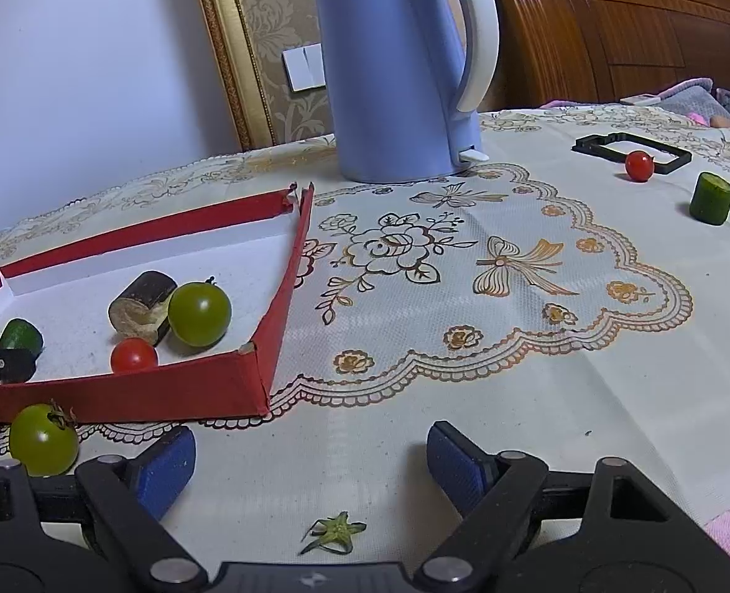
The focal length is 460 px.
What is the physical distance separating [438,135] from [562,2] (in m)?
0.837

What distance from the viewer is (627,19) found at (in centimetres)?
91.5

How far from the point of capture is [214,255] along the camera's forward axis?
1.071ft

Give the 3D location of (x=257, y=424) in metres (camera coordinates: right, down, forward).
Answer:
(-0.044, 0.053, 0.183)

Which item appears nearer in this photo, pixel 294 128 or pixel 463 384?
pixel 463 384

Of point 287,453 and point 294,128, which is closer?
point 287,453

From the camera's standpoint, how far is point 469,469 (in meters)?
0.101

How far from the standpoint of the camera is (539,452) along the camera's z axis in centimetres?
14.9

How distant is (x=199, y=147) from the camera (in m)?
0.930

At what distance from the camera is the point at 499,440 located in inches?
6.19

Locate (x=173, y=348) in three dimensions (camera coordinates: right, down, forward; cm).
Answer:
(-10.5, 2.8, 24.0)

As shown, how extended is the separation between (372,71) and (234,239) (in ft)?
0.612

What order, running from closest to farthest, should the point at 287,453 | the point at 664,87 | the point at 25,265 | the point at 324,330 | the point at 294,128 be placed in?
the point at 287,453 < the point at 324,330 < the point at 25,265 < the point at 294,128 < the point at 664,87

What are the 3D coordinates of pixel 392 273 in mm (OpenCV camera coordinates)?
(16, -13, 272)

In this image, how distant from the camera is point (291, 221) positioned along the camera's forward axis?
331mm

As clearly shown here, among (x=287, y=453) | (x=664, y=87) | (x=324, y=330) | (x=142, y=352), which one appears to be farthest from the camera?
(x=664, y=87)

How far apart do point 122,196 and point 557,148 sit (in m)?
0.565

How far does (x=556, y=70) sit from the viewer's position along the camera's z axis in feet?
2.982

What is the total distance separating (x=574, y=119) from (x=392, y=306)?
48.2 cm

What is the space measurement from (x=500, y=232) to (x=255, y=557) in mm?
241

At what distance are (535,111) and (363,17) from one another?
36.4cm

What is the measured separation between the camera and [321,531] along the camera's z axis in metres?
0.136

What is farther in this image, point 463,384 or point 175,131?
point 175,131
